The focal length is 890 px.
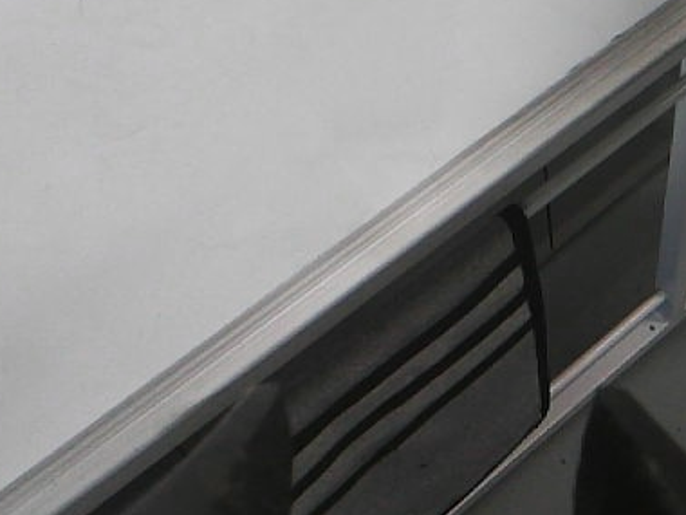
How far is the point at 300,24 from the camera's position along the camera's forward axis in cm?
31.4

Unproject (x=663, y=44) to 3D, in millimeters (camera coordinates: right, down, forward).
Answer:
(137, -91, 366)

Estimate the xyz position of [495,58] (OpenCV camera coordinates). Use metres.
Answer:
(0.060, -0.079, 0.345)

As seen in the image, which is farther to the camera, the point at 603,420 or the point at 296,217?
the point at 296,217

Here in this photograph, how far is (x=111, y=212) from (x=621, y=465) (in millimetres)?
242

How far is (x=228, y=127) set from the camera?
315 millimetres

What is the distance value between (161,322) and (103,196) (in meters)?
0.050

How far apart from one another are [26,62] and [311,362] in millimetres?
199

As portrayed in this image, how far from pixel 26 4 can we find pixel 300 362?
20.5 centimetres

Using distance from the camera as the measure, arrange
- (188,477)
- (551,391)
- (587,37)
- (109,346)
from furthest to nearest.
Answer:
(551,391) > (587,37) > (109,346) > (188,477)

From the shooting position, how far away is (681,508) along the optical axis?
3.25 inches

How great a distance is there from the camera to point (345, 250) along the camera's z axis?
1.129ft

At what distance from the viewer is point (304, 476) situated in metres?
0.490

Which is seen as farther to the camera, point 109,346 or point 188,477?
point 109,346

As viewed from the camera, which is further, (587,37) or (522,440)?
(522,440)

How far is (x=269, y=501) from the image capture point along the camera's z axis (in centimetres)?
10.5

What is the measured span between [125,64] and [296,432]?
0.747 ft

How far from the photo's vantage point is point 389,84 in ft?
1.090

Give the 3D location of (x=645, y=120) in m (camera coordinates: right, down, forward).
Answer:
(0.170, -0.077, 0.483)

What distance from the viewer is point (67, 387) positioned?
0.319 m

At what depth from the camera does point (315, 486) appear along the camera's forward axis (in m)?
0.505

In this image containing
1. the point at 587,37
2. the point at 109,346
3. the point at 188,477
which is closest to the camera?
the point at 188,477

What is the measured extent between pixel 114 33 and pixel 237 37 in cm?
4.0
